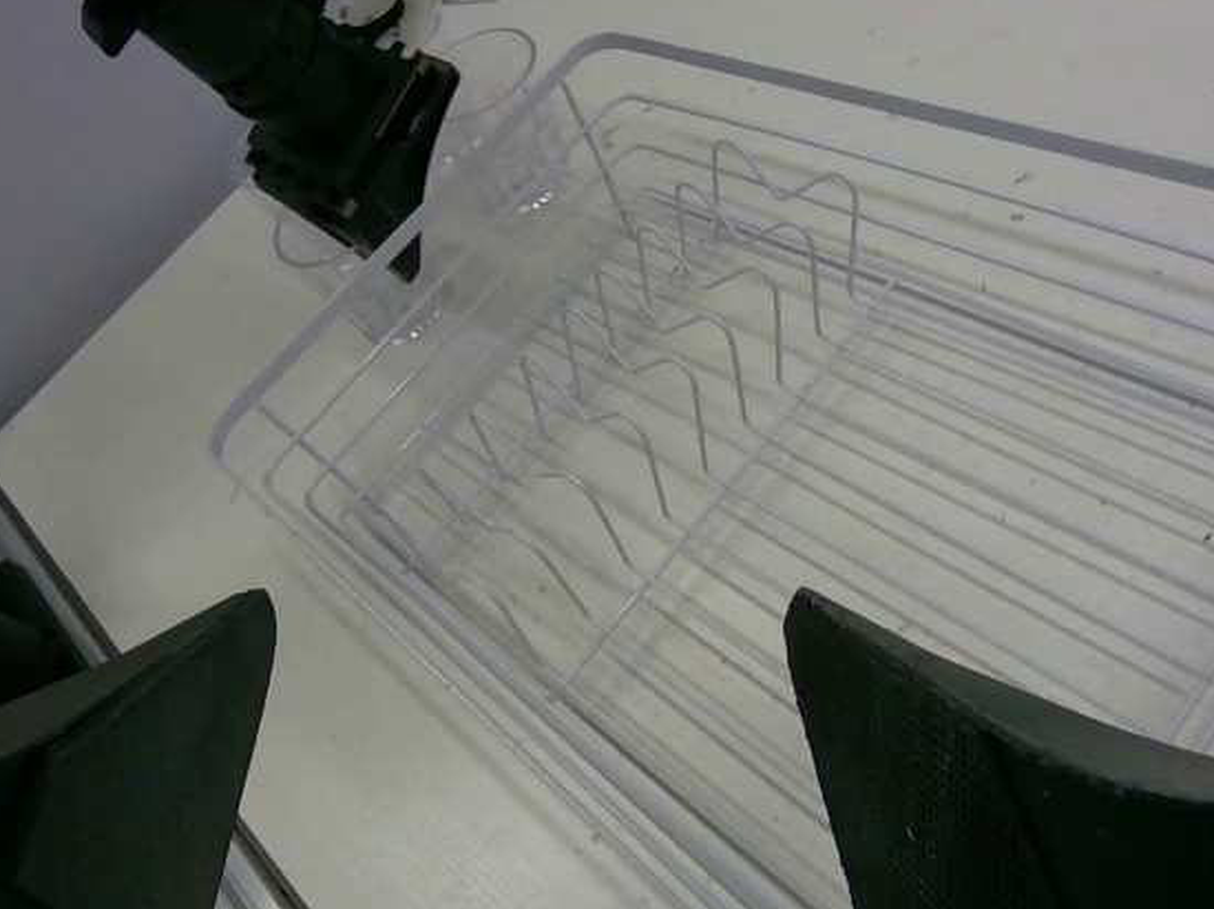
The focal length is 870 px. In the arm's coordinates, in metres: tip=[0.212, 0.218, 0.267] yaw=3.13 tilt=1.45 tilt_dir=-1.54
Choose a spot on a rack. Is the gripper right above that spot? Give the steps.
Rack: pixel (775, 357)
Where the gripper would land: (758, 838)
Gap right in the picture ≈ 0.041 m
Gap up in the picture ≈ 0.234 m
Picture right, in the arm's axes = (cos(yaw), sin(yaw)) = (cos(3.13), sin(3.13)) = (-1.000, 0.012)
Picture up, in the arm's axes = (-sin(yaw), cos(yaw)) = (-0.012, -1.000)
Move = gap right * picture right + gap up * picture up = 0.041 * (-1.000, 0.012) + 0.234 * (-0.012, -1.000) = (-0.044, -0.234) m
Goal = tip + move = (0.212, 0.218) + (-0.044, -0.234) = (0.168, -0.016) m
Distance to move = sqrt((-0.044)^2 + (-0.234)^2) = 0.238 m
Lined up (within 0.02 m)? 0.238 >= 0.02, so no
